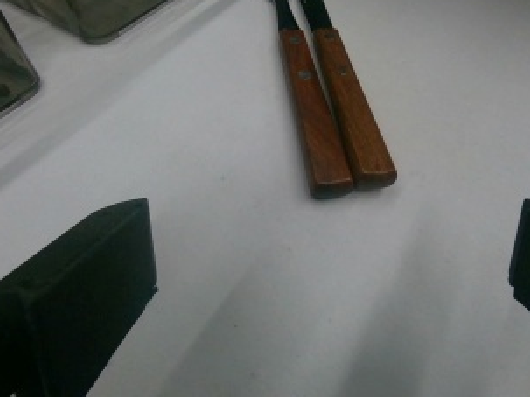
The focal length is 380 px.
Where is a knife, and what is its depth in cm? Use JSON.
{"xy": [368, 154], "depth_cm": 14.6}
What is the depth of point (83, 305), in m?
0.06
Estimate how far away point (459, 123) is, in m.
0.18
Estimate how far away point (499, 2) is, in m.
0.24
